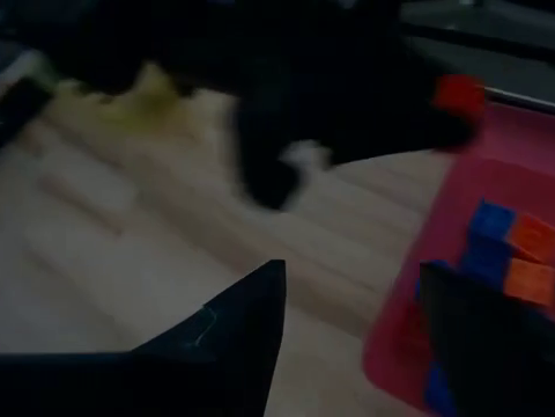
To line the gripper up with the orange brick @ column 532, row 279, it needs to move 15.6cm right.
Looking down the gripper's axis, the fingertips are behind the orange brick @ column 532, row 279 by 16.3cm.
